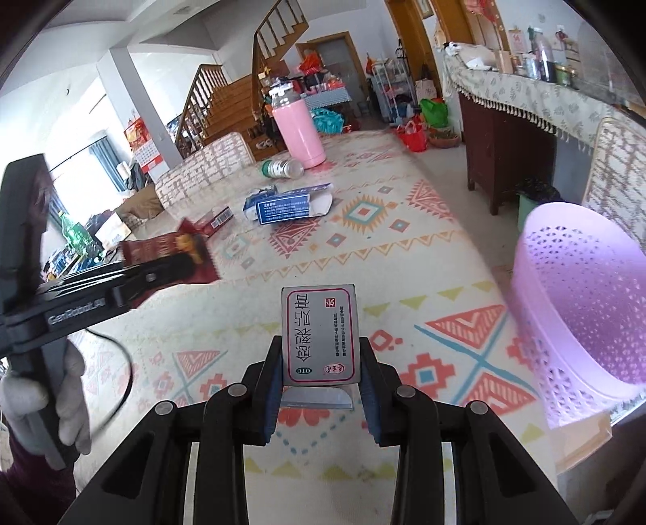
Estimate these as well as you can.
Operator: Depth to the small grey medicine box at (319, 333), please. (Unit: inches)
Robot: 4.1
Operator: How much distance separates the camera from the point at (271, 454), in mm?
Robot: 136
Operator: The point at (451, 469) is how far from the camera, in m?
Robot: 0.093
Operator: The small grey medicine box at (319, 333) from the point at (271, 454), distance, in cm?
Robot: 10.6
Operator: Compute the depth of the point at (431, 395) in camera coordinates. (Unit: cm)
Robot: 13.1
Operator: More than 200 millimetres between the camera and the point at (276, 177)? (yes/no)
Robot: Yes
